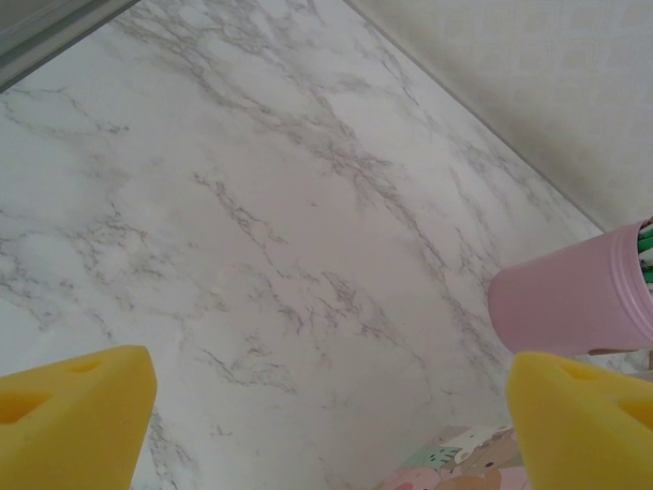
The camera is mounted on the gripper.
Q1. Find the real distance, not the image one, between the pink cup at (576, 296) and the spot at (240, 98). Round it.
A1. 36cm.

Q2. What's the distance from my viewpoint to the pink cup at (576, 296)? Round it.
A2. 37cm.

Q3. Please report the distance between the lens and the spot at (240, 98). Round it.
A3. 40cm.

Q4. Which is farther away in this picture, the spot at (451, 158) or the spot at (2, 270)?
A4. The spot at (451, 158).

